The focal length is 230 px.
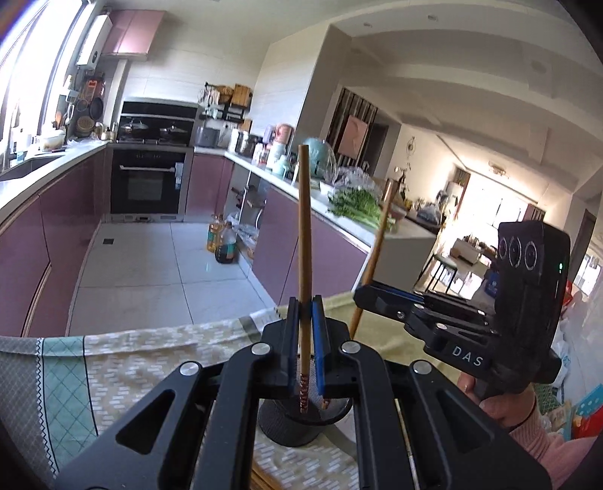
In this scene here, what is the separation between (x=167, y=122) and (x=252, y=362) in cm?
257.4

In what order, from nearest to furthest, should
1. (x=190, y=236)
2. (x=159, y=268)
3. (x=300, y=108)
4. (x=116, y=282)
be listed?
(x=116, y=282) → (x=159, y=268) → (x=300, y=108) → (x=190, y=236)

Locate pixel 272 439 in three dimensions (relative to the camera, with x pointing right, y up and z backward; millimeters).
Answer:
(-35, -223, -193)

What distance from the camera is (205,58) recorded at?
71.58 inches

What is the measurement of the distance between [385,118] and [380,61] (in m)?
2.00

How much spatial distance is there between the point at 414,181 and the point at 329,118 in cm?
276.5

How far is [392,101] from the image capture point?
330.7 cm

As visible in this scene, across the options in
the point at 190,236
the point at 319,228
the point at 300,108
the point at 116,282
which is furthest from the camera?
the point at 190,236

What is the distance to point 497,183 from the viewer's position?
449.0 centimetres

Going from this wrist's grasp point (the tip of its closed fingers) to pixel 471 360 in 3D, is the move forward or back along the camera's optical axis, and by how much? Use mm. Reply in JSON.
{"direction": "back", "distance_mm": 28}

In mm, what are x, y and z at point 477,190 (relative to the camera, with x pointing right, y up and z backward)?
(4892, 1497, -5052)

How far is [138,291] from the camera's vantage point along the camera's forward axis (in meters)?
1.19

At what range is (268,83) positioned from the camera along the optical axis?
2074 millimetres

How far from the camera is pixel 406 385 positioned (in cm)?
6.5

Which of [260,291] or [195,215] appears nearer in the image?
[260,291]

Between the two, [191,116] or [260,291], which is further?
[191,116]

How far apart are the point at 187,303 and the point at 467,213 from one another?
265.32 inches

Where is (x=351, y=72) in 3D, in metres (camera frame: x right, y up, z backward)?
(0.683, 2.412, -2.559)

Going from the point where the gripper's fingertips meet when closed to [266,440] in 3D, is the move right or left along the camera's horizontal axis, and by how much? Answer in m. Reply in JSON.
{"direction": "left", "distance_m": 0.043}

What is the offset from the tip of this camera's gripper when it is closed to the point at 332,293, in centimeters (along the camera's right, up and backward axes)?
(12.2, -17.3, -81.6)

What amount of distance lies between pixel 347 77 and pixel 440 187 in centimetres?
427.2

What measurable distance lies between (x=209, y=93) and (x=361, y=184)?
2.13 m

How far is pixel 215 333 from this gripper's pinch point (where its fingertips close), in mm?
279

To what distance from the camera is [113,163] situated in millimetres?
1478

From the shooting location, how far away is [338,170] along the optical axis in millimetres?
1244

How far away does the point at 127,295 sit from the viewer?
3.666 feet

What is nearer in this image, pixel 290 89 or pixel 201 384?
pixel 201 384
